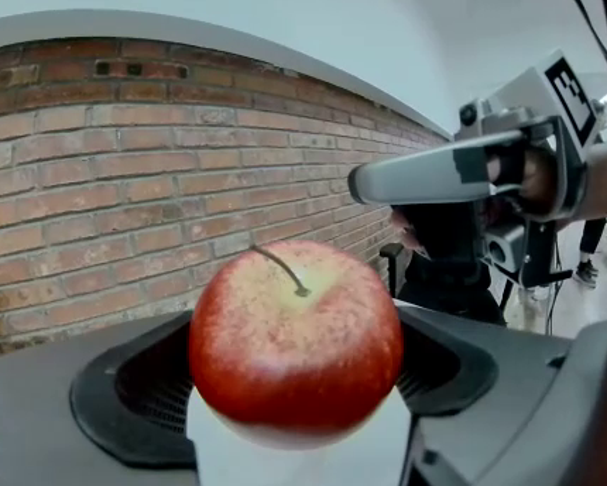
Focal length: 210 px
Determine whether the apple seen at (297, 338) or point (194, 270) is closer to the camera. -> The apple seen at (297, 338).
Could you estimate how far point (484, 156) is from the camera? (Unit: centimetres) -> Point (484, 156) sits about 9.3 cm away.
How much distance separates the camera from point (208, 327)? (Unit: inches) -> Maybe 2.5 in.
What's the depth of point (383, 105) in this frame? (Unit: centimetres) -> The camera is 91.5 cm from point (383, 105).
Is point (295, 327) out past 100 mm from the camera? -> no
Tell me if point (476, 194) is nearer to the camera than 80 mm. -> no
